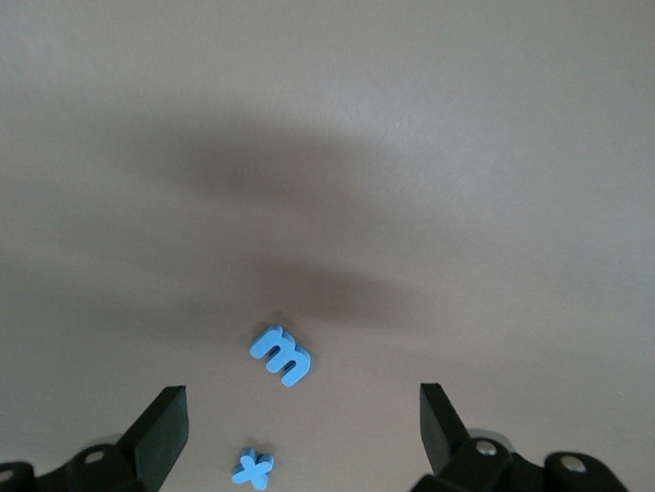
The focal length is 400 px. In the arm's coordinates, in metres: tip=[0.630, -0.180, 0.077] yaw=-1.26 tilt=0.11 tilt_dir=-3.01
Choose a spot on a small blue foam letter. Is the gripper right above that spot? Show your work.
Small blue foam letter: pixel (276, 342)
Where the gripper would land: (313, 314)
Offset right in the picture: about -0.023 m
Offset up in the picture: about -0.015 m
Picture right, in the arm's axes = (cos(yaw), sin(yaw)) = (cos(-1.26), sin(-1.26)) = (0.306, -0.952)
Picture up, in the arm's axes = (-sin(yaw), cos(yaw)) = (0.952, 0.306)
Move = offset right * picture right + offset up * picture up = -0.023 * (0.306, -0.952) + (-0.015) * (0.952, 0.306) = (-0.021, 0.017) m
Goal = tip + move = (0.630, -0.180) + (-0.021, 0.017) = (0.609, -0.163) m
Distance to move = sqrt((-0.021)^2 + 0.017^2) = 0.027 m
Lined up (within 0.02 m)? 0.027 >= 0.02, so no
